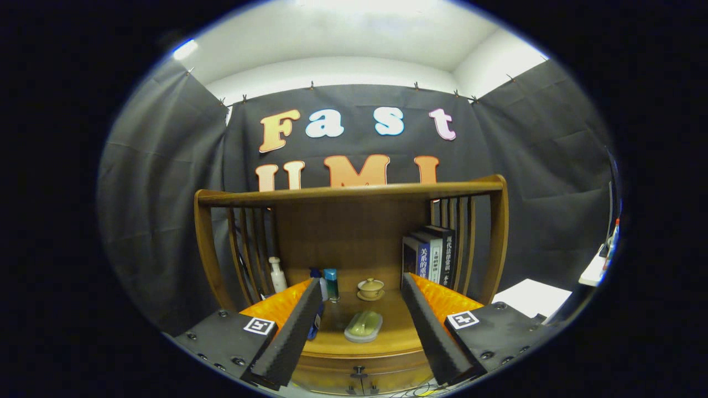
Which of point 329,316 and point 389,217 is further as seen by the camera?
point 389,217

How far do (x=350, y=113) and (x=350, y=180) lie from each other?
51.5 centimetres

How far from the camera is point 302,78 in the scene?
108.7cm

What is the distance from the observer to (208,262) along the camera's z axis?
0.818ft

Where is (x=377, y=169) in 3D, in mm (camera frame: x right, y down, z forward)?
(107, -233, 989)

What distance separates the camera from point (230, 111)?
0.991 metres

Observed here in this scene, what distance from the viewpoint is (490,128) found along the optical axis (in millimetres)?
967

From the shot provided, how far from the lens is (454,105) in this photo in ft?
3.342

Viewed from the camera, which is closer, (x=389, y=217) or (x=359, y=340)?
(x=359, y=340)

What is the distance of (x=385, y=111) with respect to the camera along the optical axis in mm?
1010

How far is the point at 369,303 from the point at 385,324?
137 mm

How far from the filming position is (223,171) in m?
0.946

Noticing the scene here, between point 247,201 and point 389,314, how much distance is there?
19.60 inches

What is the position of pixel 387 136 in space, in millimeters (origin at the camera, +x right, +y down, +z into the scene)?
(175, -478, 1004)

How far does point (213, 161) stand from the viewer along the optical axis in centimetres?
89.2

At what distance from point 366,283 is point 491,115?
1.557m

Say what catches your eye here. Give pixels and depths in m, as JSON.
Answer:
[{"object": "pale green dish", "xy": [363, 325], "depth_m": 0.329}]

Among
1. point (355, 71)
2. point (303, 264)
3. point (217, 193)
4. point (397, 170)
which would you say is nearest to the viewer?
point (217, 193)
